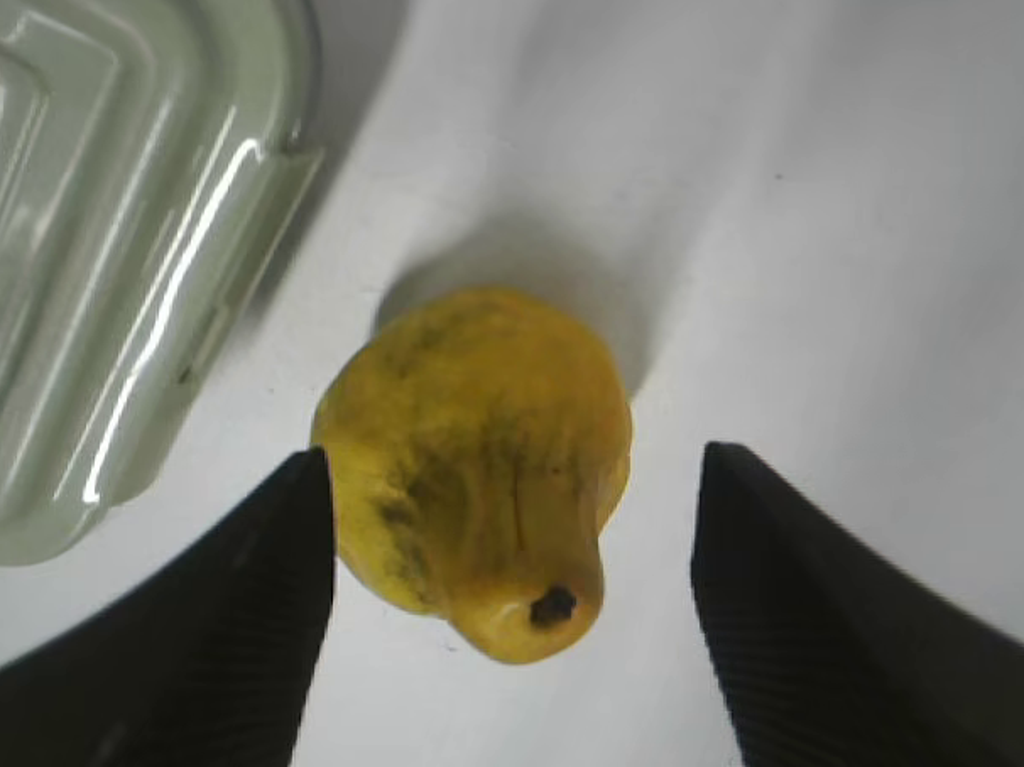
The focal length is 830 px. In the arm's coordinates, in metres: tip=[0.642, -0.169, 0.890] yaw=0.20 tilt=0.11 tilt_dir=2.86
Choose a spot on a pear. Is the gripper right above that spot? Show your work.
Pear: at (477, 463)
Where the gripper would land: (529, 389)
Offset right in the image ≈ -0.009 m
Offset up in the image ≈ -0.007 m
Image right, in the arm's axes = (cos(yaw), sin(yaw)) = (cos(0.20), sin(0.20)) = (0.980, 0.199)
Image up, in the arm's axes = (-sin(yaw), cos(yaw)) = (-0.199, 0.980)
Move = offset right * image right + offset up * image up = -0.009 * (0.980, 0.199) + (-0.007) * (-0.199, 0.980) = (-0.007, -0.009) m
Target = tip + move = (0.642, -0.169) + (-0.007, -0.009) = (0.635, -0.178) m
Length of the move = sqrt((-0.007)^2 + (-0.009)^2) = 0.011 m
Lined up (within 0.02 m)? 0.011 < 0.02, so yes
